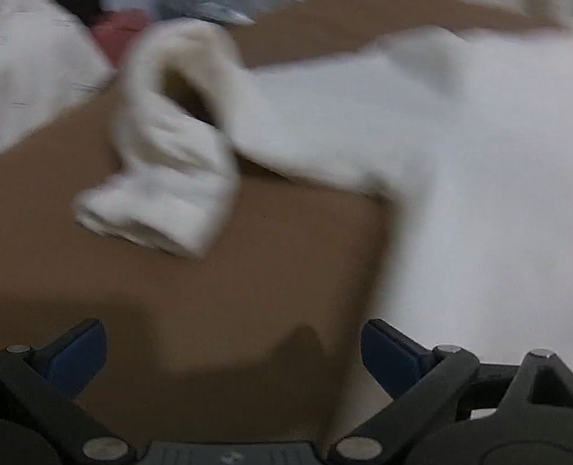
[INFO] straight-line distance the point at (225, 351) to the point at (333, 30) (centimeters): 46
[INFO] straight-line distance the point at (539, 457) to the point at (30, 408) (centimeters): 9
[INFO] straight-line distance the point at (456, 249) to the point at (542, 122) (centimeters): 16
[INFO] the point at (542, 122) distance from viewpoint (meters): 0.28
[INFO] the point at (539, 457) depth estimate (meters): 0.06
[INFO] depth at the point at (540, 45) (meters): 0.32
